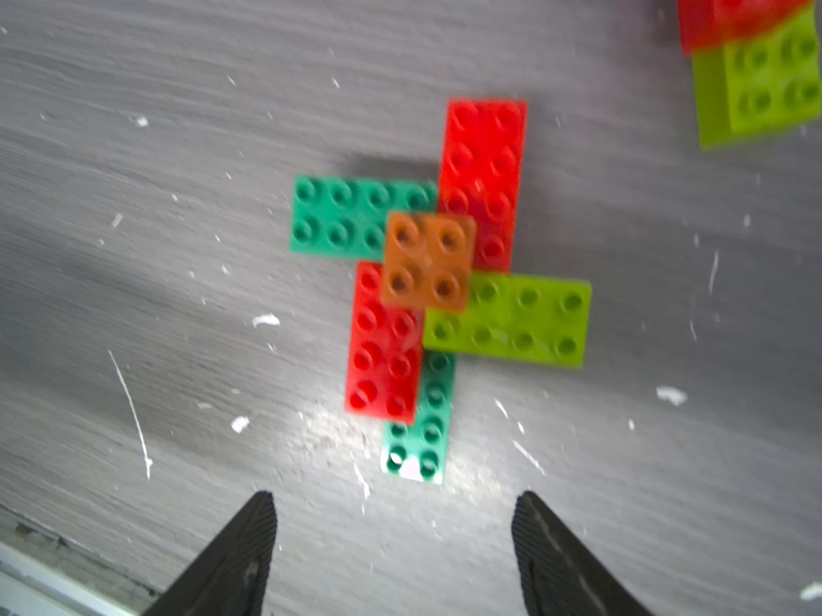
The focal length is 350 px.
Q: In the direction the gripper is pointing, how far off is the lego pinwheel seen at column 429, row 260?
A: Around 0.056 m
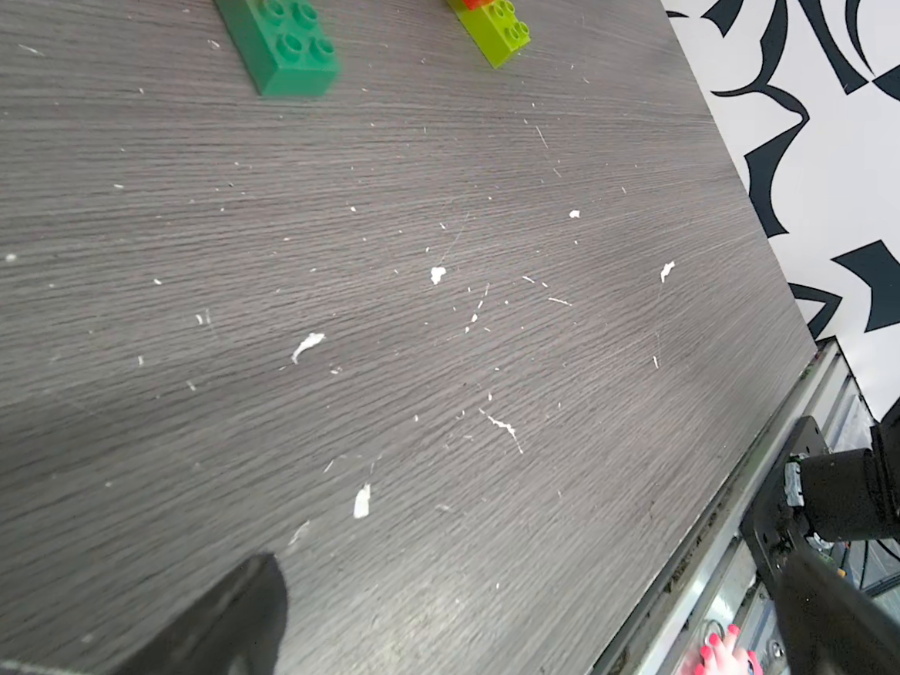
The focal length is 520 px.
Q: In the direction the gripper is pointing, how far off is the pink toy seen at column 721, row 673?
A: Around 0.104 m
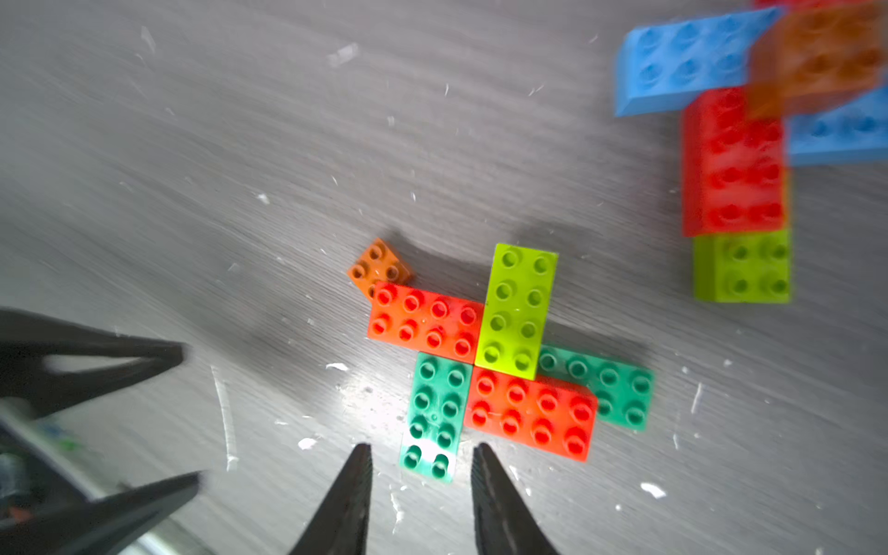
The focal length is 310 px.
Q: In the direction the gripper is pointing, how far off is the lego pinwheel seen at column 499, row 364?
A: Around 0.061 m
